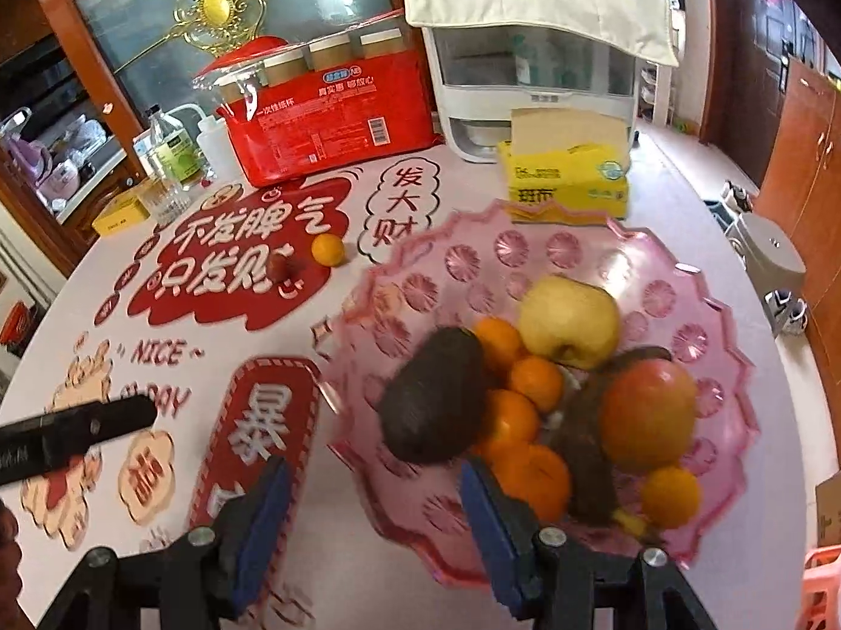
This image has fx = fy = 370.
Query: Compared with the spot now at the image centre, does the yellow tissue pack near (581, 178) slip out of the picture later or earlier when the camera turns right?
Result: later
Query: Which of the small orange fruit near (500, 340) or the yellow tissue pack near (581, 178) has the larger y coordinate if y increases upward in the image?
Result: the yellow tissue pack
Query: If the yellow tissue pack near (581, 178) is towed to the left on screen, is it being pulled toward the avocado near (433, 405)?
Result: yes
